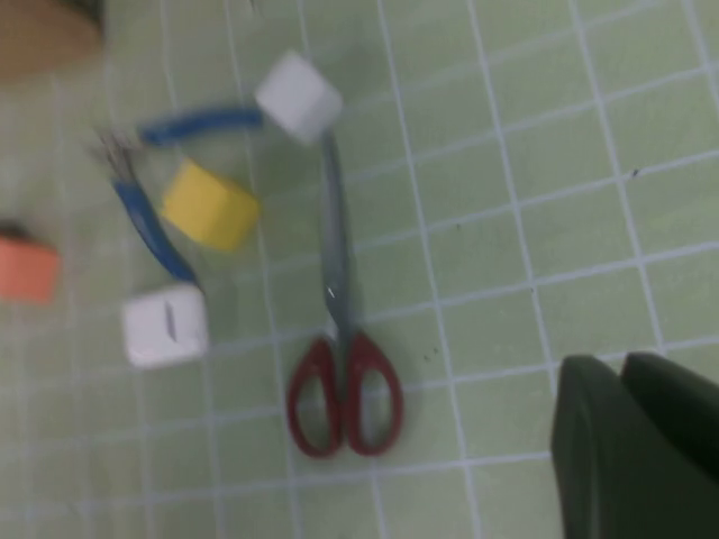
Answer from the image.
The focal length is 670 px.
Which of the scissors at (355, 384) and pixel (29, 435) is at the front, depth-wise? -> The scissors at (355, 384).
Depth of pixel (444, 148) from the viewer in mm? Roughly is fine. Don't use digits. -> Two hundred ninety-six millimetres.
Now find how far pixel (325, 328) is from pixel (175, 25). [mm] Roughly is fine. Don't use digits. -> Two hundred seventeen millimetres.
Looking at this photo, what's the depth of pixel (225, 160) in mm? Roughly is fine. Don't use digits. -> Three hundred eighty-four millimetres.
